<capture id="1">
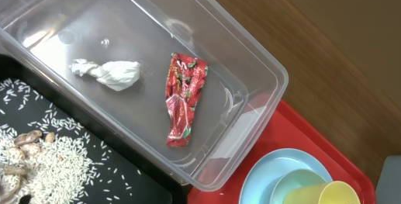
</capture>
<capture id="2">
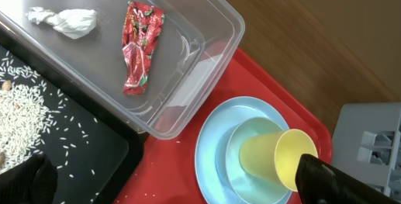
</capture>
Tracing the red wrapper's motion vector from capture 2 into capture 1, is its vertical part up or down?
down
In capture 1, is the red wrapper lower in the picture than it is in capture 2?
yes
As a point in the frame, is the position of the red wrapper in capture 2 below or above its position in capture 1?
above
